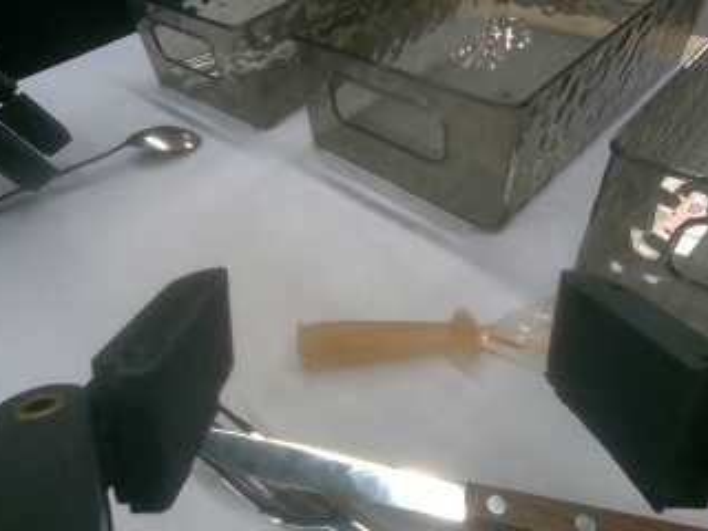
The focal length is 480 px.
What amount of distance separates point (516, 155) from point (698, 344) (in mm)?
173

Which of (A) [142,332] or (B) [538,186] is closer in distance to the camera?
(A) [142,332]

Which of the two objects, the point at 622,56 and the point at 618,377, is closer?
the point at 618,377

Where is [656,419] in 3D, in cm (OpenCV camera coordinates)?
(4.5, 2.3, 7.2)

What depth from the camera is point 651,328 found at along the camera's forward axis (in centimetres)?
7.6

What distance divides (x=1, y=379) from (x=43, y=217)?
12.3 centimetres

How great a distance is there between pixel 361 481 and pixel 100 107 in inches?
15.06

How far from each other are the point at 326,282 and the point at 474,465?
113 millimetres

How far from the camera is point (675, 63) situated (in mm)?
362

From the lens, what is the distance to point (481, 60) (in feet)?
1.300

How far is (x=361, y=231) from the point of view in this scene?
10.80 inches

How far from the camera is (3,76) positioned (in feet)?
0.989

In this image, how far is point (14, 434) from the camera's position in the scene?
0.057 metres

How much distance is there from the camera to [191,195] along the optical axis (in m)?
0.311

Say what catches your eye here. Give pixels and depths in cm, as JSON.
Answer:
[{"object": "wooden-handled knife", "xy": [410, 494], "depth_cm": 16.2}, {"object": "small amber plastic utensil", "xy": [392, 337], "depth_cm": 20.8}]

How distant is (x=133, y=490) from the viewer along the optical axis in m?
0.068

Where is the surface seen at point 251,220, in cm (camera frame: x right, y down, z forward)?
(-6.2, -2.7, 29.0)

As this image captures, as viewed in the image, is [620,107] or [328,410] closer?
[328,410]
